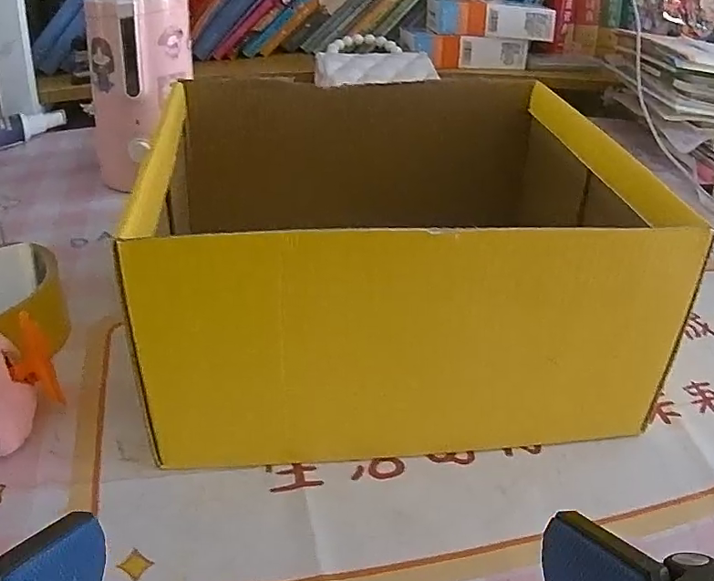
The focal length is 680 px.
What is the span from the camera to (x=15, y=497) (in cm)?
26.9

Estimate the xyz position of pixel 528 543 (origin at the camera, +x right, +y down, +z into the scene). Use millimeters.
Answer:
(73, 105, 267)

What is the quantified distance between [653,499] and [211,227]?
1.061ft

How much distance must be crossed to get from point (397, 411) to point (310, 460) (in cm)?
4.6

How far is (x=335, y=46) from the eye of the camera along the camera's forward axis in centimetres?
72.6

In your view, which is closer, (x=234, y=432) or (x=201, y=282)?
(x=201, y=282)

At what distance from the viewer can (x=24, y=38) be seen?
62.0 centimetres

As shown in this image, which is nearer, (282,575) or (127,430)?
(282,575)

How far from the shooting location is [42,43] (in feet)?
2.268

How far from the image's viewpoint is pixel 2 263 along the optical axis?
13.89 inches

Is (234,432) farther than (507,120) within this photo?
No

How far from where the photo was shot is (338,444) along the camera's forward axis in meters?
0.295

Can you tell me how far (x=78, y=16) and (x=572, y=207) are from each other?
1.974 ft

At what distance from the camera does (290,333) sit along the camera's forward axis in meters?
0.258

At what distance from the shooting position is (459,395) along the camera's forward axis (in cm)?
28.8

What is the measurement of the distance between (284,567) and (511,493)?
0.348 feet

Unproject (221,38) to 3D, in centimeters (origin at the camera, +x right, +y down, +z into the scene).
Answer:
(-15.3, -29.5, 74.5)
